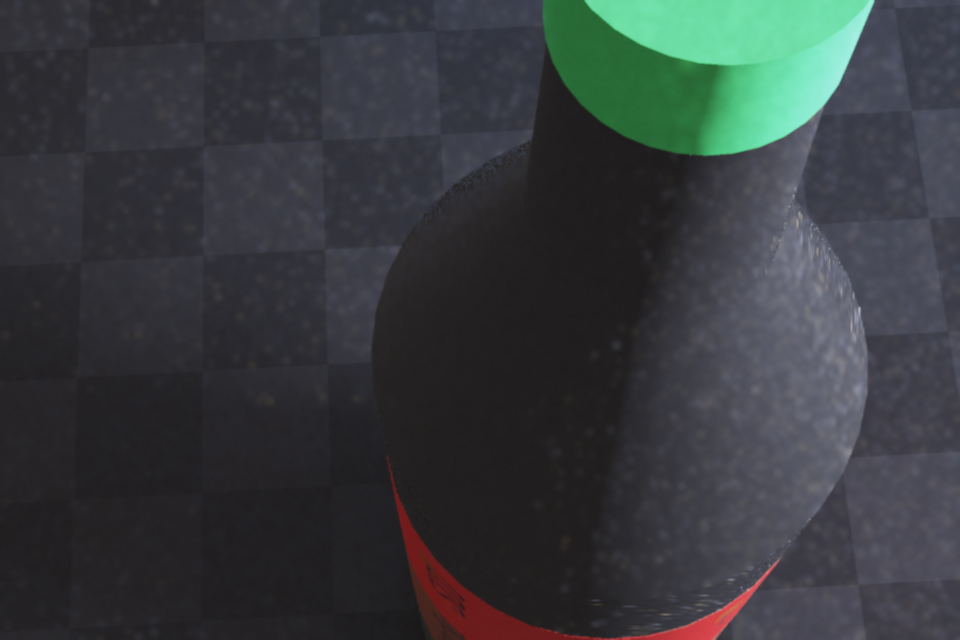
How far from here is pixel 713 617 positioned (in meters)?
0.276

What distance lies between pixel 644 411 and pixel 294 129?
283mm

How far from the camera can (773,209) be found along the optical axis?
17.3 cm

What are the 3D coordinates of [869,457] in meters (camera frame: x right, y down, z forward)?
(0.104, 0.037, 0.436)

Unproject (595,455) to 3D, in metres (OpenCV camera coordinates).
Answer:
(0.015, 0.018, 0.213)

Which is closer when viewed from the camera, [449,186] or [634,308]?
[634,308]

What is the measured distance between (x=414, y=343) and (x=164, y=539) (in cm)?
21.6

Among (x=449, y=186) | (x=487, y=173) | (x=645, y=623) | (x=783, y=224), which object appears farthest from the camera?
(x=449, y=186)

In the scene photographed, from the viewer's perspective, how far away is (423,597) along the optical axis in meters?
0.340

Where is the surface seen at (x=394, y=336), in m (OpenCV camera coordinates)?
(-0.013, 0.002, 0.240)

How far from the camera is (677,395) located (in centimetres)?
20.4

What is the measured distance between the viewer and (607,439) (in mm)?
211

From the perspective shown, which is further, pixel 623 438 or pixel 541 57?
pixel 541 57

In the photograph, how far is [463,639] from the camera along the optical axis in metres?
0.325

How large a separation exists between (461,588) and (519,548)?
0.044 m

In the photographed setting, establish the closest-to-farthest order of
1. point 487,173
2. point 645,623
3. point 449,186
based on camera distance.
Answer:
point 487,173 → point 645,623 → point 449,186

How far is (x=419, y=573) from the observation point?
31.5cm

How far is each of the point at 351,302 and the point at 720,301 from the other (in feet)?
0.882

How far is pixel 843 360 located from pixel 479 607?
0.082m

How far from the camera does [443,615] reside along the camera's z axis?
1.057ft

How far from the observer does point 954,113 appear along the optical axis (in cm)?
47.1

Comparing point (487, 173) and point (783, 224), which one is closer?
point (783, 224)

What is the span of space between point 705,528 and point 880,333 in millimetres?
237
